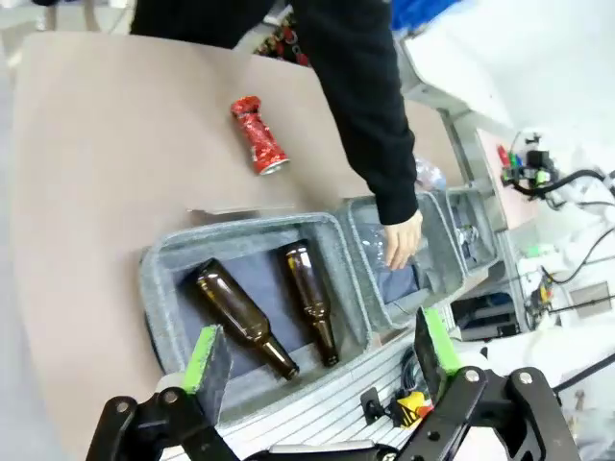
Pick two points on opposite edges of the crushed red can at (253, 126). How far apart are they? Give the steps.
True span ≈ 12.4 cm
Edge pixels: (241, 99), (274, 170)
Span in pixels = √((274 - 241)² + (170 - 99)²) = 78 px
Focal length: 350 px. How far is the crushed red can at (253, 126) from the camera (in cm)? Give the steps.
Depth = focal length · true span / span in pixels = 350 · 12.4 / 78 = 55.6 cm
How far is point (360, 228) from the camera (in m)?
0.671
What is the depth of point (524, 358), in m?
0.769
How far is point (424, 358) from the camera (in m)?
0.121
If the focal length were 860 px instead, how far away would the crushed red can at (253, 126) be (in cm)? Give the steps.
Depth = focal length · true span / span in pixels = 860 · 12.4 / 78 = 136.7 cm
